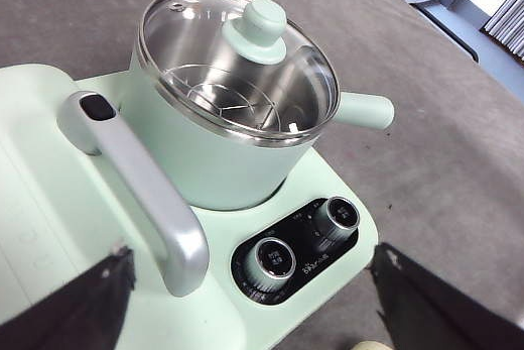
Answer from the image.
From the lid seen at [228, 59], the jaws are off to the right as seen in the photo.
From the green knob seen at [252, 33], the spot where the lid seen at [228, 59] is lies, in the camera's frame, 2 centimeters left, 1 centimeter down and 2 centimeters forward.
